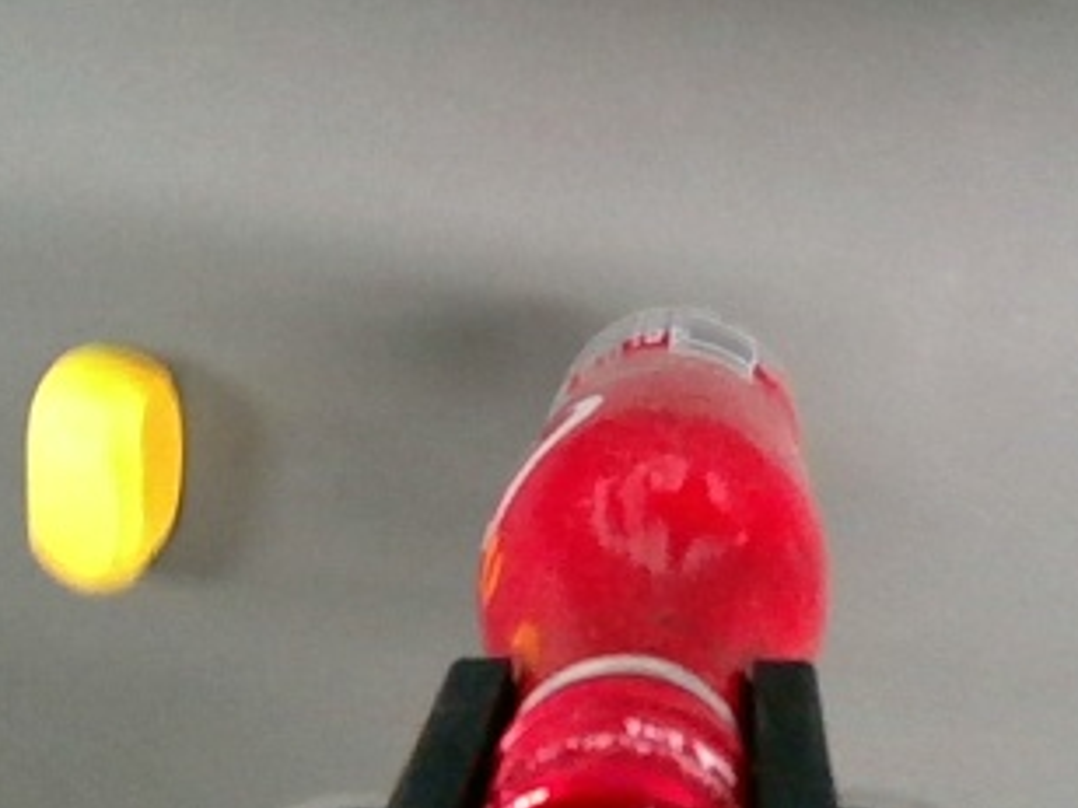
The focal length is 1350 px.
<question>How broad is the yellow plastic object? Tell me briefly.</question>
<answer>Around 5.0 cm, I'd say.</answer>
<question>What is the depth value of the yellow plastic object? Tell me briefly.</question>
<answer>The depth is 43.9 cm.</answer>
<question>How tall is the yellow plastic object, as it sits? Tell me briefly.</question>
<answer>It's 4.5 cm tall.</answer>
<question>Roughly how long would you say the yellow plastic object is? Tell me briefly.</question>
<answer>Estimated 8.3 cm.</answer>
